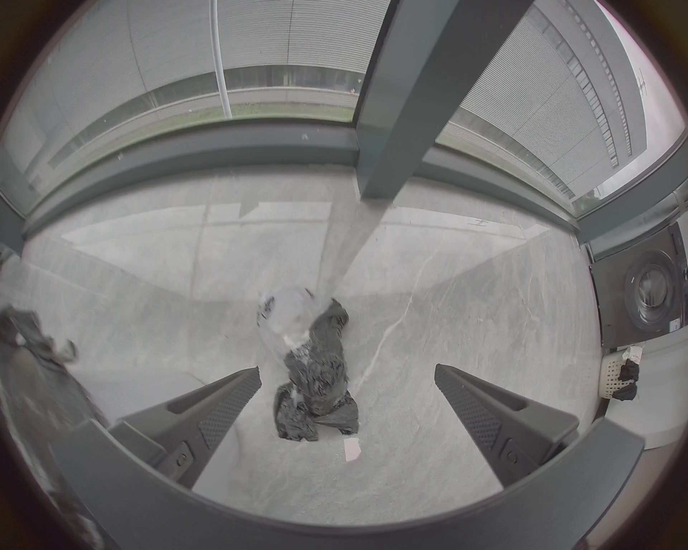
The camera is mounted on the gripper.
How far back from the lens is the spot at pixel (461, 264)? Tell me briefly.
Answer:
Roughly 12.3 in from the viewpoint.
What is the distance between the camera and the spot at pixel (431, 411)? Tell me briefly.
Answer:
Depth: 9.0 in.
From where this photo was taken, how far away is the spot at pixel (307, 262)? Answer in a sentence.
Answer:
Its depth is about 10.0 in.
Tell me the distance from the viewpoint to the spot at pixel (360, 260). Tell me briefly.
Answer:
Roughly 10.8 in from the viewpoint.
Does the spot at pixel (326, 266) sit beyond the 24 in mark from the camera?
Answer:
no
How far does the spot at pixel (360, 260) sit from the spot at pixel (291, 264)? Tell me briefly.
Answer:
Just about 3.9 in.
What's the distance from my viewpoint to the spot at pixel (291, 264)? Answer in a sentence.
Answer:
Its depth is about 9.7 in.
How far are the spot at pixel (431, 411) and the spot at pixel (326, 266) from each other? Tell me briefly.
Answer:
Just about 10.6 in.
